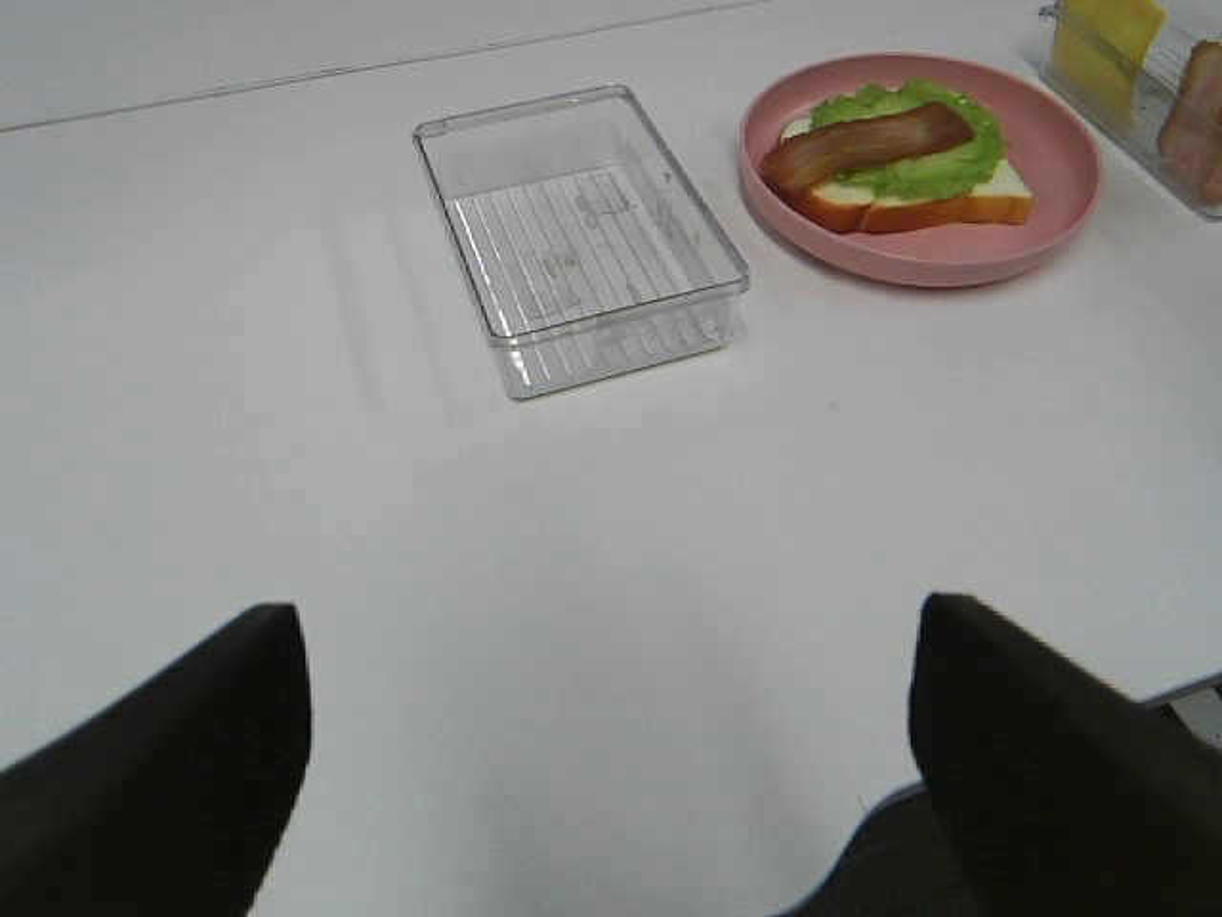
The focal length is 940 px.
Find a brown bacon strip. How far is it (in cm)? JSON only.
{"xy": [804, 161], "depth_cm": 55.1}
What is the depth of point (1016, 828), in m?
0.096
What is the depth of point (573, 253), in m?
0.547
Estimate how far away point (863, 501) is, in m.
0.433
